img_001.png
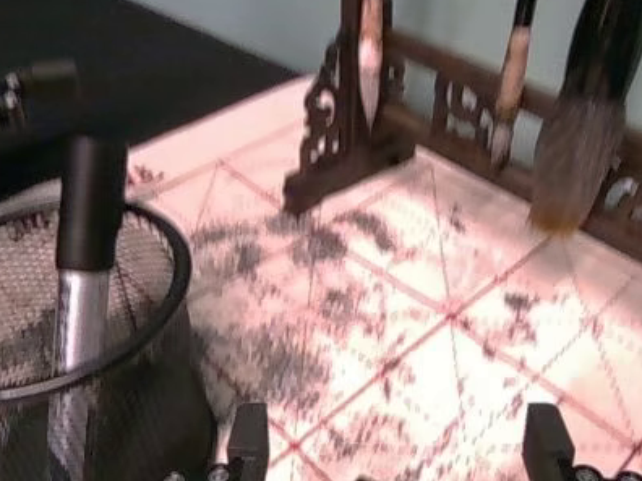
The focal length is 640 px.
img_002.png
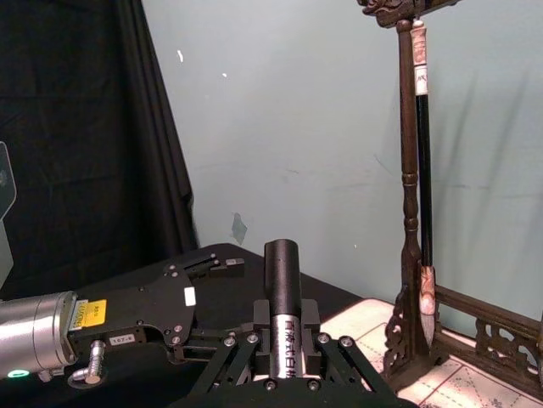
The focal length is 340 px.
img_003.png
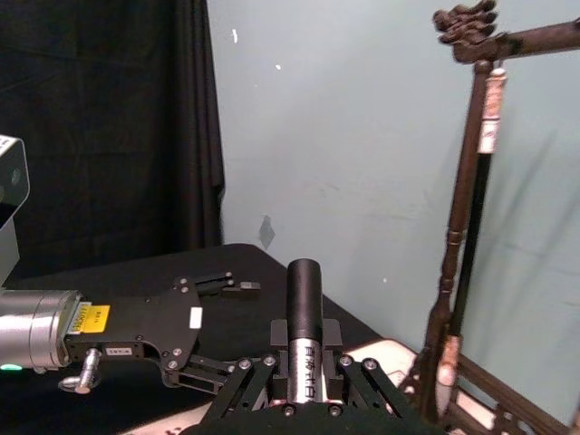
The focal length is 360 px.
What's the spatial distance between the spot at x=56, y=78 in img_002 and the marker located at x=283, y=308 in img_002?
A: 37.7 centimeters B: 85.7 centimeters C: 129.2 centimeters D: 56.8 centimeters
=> B
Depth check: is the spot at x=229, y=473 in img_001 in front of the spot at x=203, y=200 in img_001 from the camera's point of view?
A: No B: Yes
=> B
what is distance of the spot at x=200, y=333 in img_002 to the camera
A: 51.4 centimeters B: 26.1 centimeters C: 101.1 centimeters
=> B
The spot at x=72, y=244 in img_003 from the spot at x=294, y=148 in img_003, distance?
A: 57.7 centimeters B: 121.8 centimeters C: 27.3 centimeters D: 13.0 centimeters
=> A
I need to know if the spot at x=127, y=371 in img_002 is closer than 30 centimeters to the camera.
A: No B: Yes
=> A
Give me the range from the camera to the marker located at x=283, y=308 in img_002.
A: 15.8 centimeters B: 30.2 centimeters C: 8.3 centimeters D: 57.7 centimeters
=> A
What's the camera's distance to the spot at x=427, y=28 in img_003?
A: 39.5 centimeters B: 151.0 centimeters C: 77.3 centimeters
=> A
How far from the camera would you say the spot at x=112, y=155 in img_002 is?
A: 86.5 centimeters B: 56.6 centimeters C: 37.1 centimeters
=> A
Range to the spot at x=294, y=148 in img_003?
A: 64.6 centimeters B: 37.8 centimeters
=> A
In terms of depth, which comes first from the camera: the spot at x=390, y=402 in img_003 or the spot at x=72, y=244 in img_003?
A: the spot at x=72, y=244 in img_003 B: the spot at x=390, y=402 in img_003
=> B
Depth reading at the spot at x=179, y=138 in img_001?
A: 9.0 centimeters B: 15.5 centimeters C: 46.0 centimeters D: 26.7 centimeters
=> C
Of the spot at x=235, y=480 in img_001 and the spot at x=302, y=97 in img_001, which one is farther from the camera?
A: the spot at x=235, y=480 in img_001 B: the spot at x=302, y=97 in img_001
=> B
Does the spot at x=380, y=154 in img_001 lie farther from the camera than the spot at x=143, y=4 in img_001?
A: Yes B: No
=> B
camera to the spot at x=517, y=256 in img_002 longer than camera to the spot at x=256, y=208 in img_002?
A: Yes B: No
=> B
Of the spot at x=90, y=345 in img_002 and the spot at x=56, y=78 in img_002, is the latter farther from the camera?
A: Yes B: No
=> A
